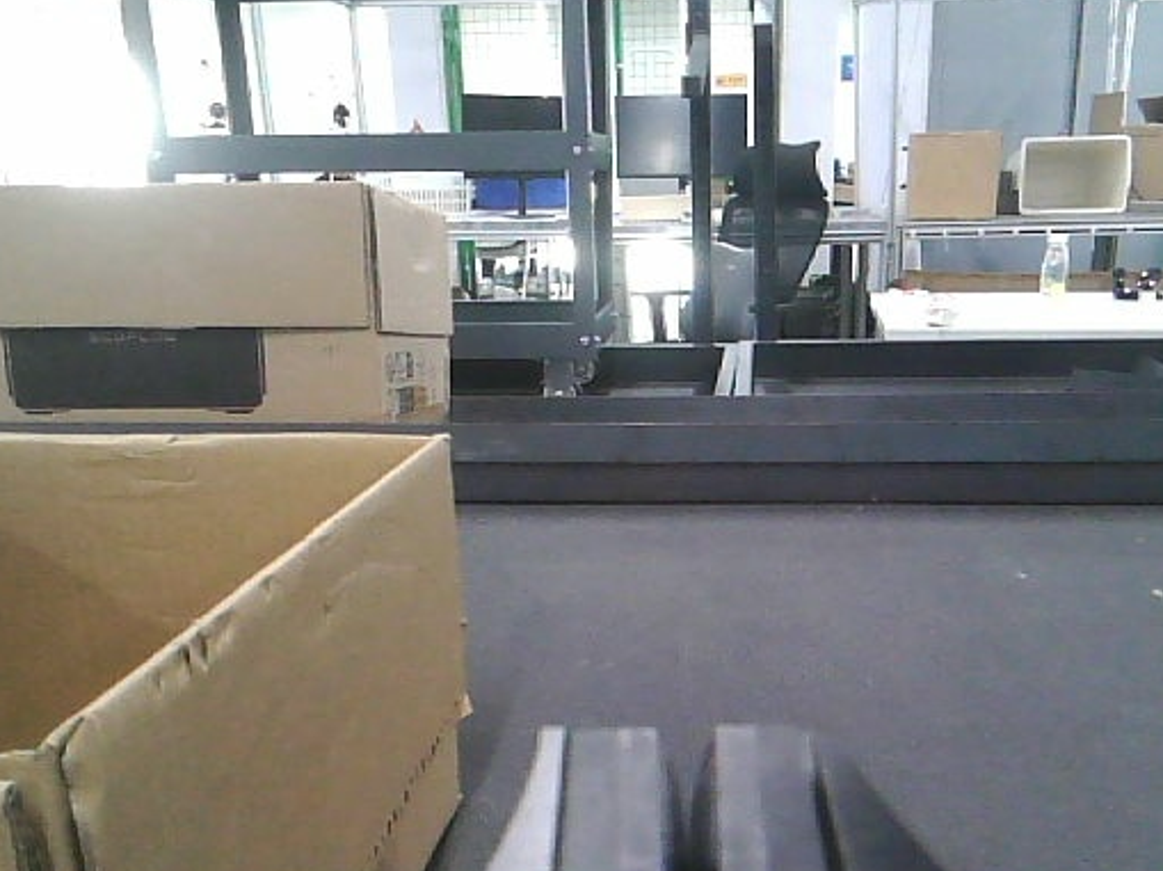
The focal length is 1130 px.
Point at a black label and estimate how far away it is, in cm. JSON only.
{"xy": [62, 369], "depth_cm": 112.3}
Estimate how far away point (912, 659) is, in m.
0.742
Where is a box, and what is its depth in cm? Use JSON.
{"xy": [204, 654], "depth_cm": 31.0}
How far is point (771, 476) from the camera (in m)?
1.034
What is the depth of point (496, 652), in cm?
77.1
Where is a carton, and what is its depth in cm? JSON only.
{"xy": [163, 300], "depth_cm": 110.6}
